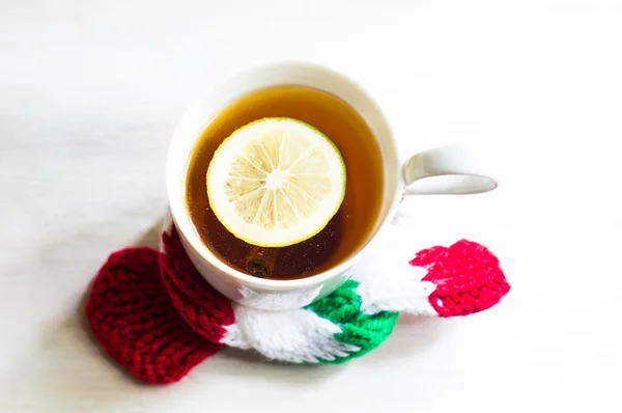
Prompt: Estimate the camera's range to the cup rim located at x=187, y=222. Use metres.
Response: 0.390 metres

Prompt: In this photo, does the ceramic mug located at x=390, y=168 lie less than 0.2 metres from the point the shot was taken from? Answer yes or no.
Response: No

